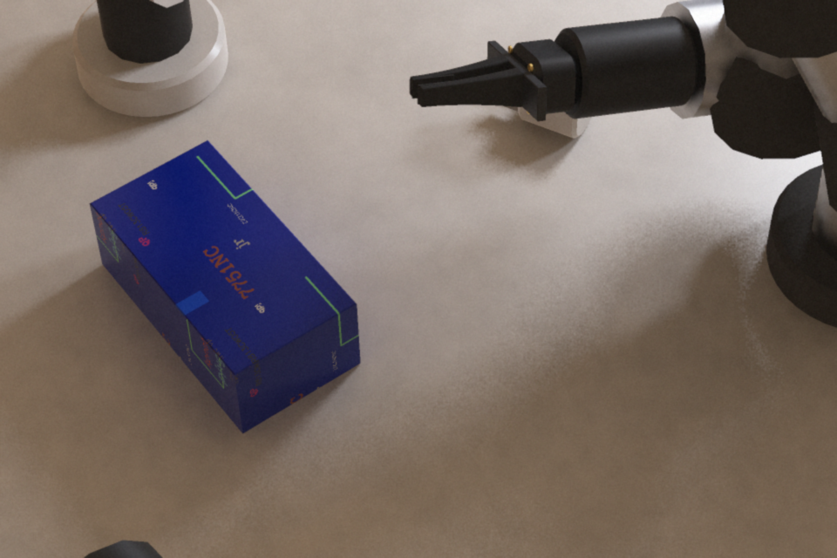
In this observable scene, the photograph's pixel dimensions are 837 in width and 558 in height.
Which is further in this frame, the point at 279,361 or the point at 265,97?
the point at 265,97

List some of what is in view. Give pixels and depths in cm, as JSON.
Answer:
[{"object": "box", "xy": [227, 285], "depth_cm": 136.4}]

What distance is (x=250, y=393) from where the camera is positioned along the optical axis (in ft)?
4.417

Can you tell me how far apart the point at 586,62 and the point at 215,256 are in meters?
0.268

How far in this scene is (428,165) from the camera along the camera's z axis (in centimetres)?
151.0

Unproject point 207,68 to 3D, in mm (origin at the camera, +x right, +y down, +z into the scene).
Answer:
(-150, -150, 1530)

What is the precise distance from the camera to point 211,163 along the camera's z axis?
1.427 m

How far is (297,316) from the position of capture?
53.05 inches

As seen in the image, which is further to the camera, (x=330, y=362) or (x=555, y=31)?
(x=555, y=31)

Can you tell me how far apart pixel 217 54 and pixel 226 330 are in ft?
0.900

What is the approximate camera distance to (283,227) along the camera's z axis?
4.569ft

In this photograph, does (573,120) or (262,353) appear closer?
(262,353)

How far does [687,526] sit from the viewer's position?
1.325 meters

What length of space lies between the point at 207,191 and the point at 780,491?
0.417 m

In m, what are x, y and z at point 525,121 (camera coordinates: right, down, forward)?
(0.076, -0.112, 1.534)

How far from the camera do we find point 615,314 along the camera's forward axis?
1427mm

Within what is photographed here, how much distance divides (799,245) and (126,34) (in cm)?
48.7

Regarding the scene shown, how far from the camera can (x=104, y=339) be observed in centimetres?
142.1
